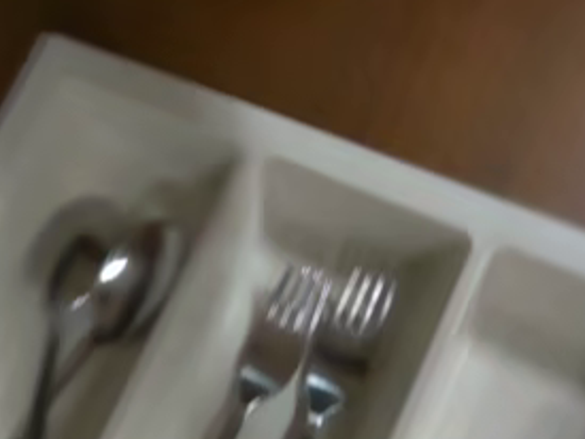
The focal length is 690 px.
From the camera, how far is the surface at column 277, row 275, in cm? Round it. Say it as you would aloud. Thirty-four centimetres
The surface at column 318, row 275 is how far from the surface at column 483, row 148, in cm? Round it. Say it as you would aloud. Ten centimetres
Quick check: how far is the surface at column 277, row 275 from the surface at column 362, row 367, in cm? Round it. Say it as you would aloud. Six centimetres
